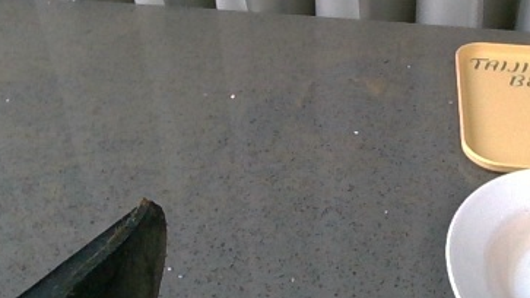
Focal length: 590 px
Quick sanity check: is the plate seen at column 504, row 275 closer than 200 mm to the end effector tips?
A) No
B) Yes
A)
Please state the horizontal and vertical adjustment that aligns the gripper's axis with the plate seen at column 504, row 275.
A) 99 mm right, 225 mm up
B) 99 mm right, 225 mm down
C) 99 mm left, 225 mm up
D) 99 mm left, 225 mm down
B)
